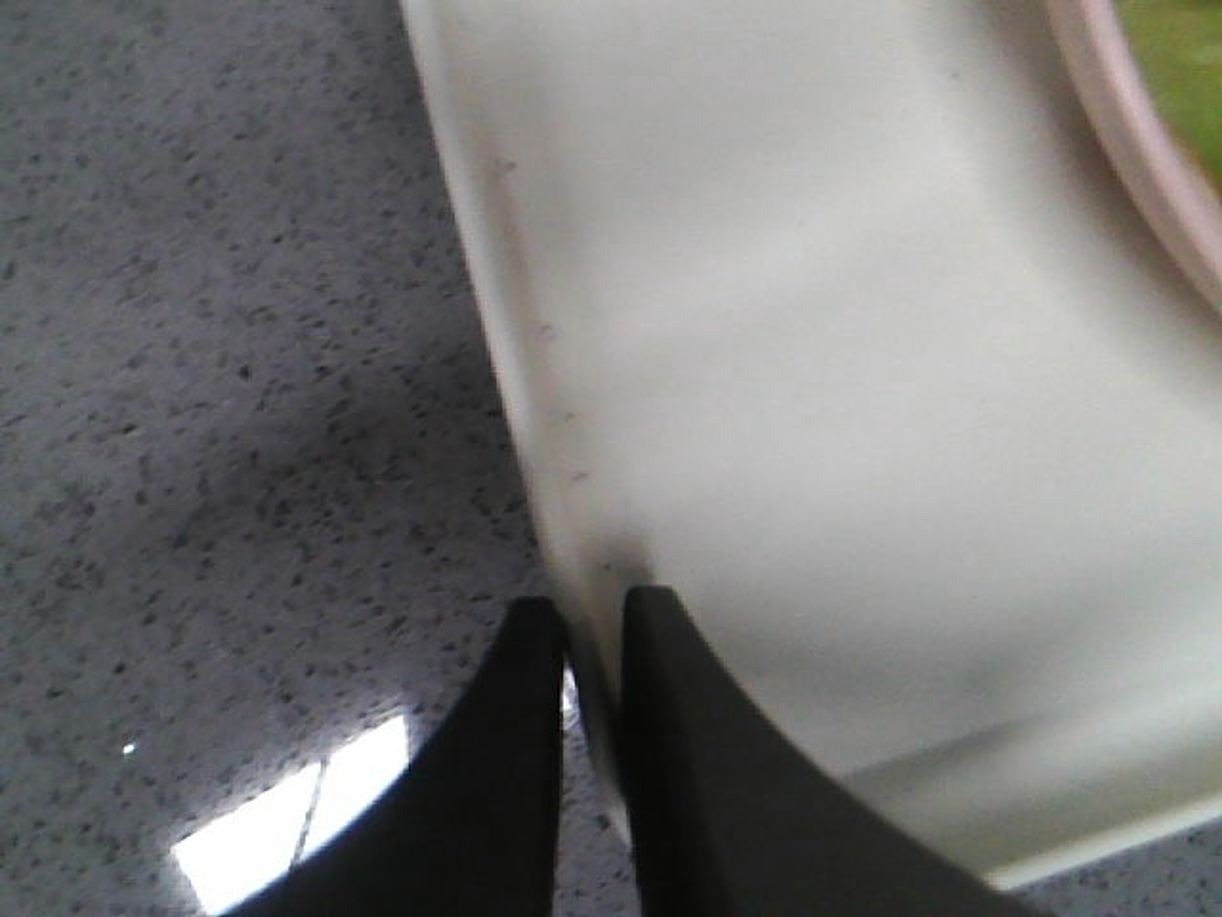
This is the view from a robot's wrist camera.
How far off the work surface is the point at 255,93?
around 0.0 cm
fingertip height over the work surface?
around 8.4 cm
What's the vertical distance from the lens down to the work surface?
around 20.5 cm
